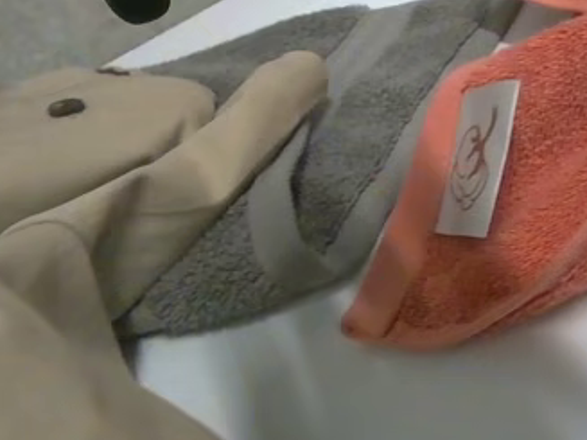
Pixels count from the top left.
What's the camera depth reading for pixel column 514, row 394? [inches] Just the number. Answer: 7.2
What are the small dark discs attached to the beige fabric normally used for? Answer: They are normally used to fasten parts of a garment together.
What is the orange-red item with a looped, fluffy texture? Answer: A towel
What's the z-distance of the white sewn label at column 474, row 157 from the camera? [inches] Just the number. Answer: 8.7
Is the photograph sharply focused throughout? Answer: No, the image is rather soft and blurry.
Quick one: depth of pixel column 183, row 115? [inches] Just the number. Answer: 13.2
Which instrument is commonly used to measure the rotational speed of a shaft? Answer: A tachometer
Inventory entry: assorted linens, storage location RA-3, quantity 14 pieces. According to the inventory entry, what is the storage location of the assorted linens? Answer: The storage location of the assorted linens is RA-3.
